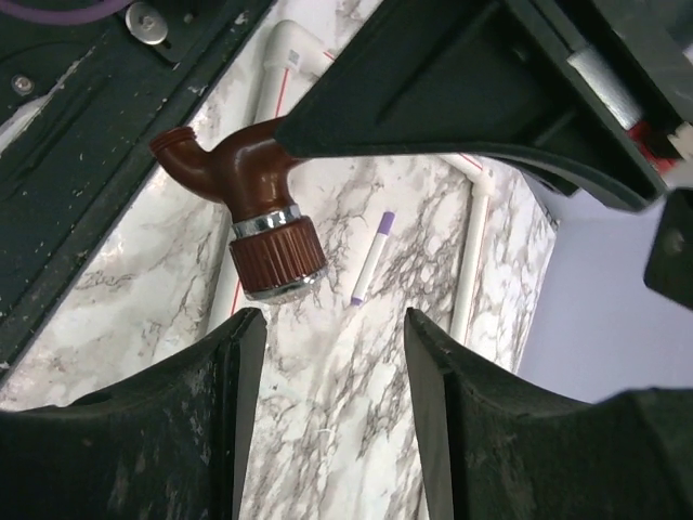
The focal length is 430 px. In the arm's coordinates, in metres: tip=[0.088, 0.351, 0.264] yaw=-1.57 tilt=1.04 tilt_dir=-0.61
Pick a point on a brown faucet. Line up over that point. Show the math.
Brown faucet: at (277, 255)
Spot straight below the gripper: (122, 272)
Offset right in the image ≈ -0.007 m (measured in the arm's xy plane; from this camera angle, the point appears right of the landing spot)
Offset up in the image ≈ 0.022 m
Image right, in the arm's axes = (cos(yaw), sin(yaw)) = (cos(-1.57), sin(-1.57)) = (0.001, -1.000)
Image up, in the arm's axes = (-sin(yaw), cos(yaw)) = (1.000, 0.001)
Move = offset right × image right + offset up × image up = -0.007 × (0.001, -1.000) + 0.022 × (1.000, 0.001) = (0.022, 0.007) m
New position = tip + move = (0.088, 0.351) + (0.022, 0.007) = (0.110, 0.358) m
Length of the move = √(0.022² + 0.007²) = 0.023 m
Lined up before moving (within 0.02 m)? 0.023 ≥ 0.02, so no
